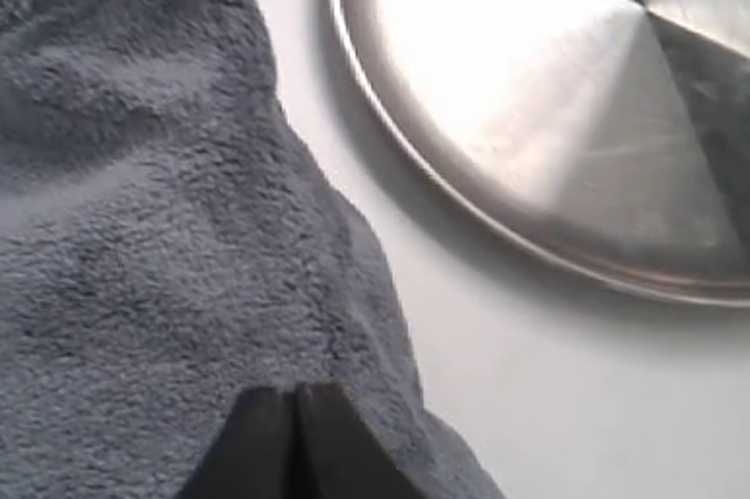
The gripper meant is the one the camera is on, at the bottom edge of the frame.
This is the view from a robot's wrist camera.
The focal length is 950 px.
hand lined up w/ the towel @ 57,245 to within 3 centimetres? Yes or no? No.
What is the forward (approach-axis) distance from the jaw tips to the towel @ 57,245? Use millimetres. Around 89 millimetres to go.
